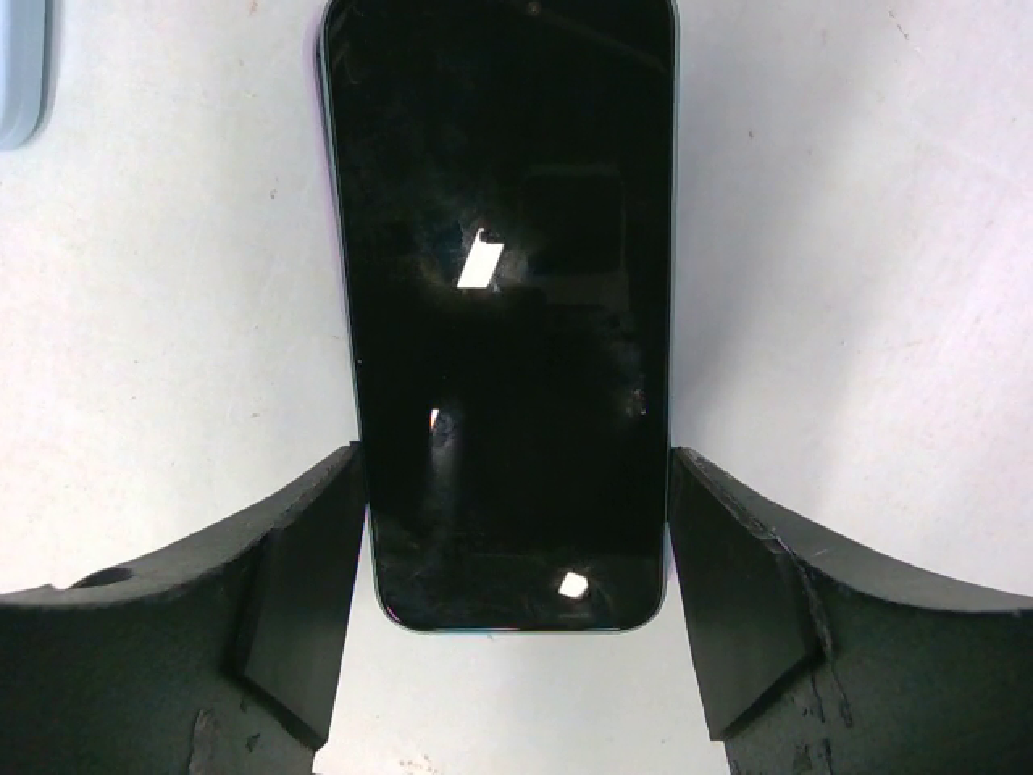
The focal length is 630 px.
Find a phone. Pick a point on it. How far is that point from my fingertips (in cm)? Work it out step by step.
Where the fingertips would meet: pixel (518, 463), depth ≈ 14.9 cm
Phone: pixel (501, 129), depth ≈ 12.9 cm
Ahead = object depth − fingertip depth = 12.9 − 14.9 = -2.0 cm
Right of the fingertips ≈ -0.3 cm
Down from the fingertips ≈ -7.1 cm
Straight-line distance = √(ahead² + right² + down²) = √((-2.0)² + (-0.3)² + (-7.1)²) = 7.4 cm
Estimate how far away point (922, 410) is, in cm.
15.8
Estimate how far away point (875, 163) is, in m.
0.144
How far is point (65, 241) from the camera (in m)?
0.156
